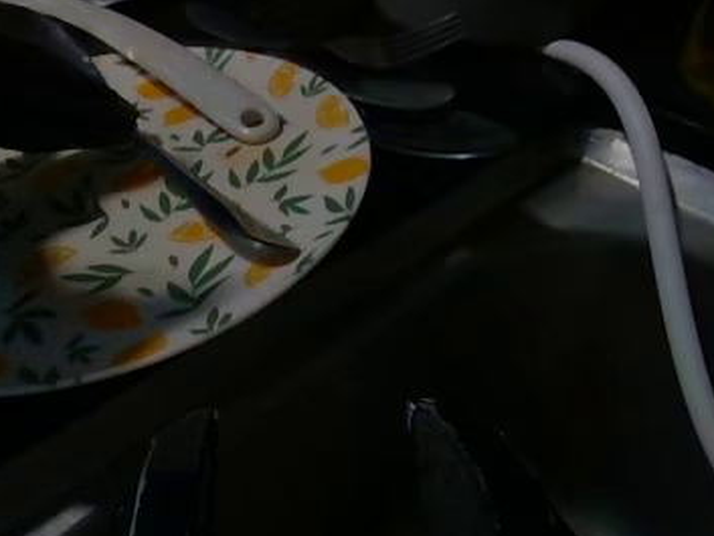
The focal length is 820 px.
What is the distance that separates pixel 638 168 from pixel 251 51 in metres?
0.176

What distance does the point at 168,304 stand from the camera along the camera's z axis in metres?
0.263

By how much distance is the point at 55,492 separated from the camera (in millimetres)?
229

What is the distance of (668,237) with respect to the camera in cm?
34.7

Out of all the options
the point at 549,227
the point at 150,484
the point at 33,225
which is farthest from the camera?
the point at 549,227

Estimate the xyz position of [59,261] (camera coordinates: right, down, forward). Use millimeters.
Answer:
(-104, -3, 274)

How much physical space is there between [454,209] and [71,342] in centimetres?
16.4

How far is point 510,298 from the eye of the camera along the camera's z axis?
359mm

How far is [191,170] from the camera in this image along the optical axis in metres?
0.310

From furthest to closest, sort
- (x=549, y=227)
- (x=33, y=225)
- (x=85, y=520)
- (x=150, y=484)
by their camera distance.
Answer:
(x=549, y=227)
(x=33, y=225)
(x=85, y=520)
(x=150, y=484)

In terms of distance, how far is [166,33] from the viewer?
389 millimetres

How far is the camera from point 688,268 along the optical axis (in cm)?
35.7

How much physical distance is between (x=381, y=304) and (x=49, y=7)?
22.8 cm

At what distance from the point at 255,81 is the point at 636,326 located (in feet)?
0.634

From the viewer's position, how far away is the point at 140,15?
0.406 metres

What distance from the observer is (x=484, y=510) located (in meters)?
0.086

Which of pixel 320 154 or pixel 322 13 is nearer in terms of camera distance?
pixel 320 154

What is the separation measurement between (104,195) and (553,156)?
19.9cm

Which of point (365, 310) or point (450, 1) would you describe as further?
point (450, 1)

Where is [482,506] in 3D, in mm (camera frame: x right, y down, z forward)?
(13, 25, 87)

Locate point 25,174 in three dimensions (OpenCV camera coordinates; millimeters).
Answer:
(-130, -37, 306)

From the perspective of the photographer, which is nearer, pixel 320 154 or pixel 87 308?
pixel 87 308

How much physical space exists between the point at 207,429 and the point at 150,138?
0.246 metres
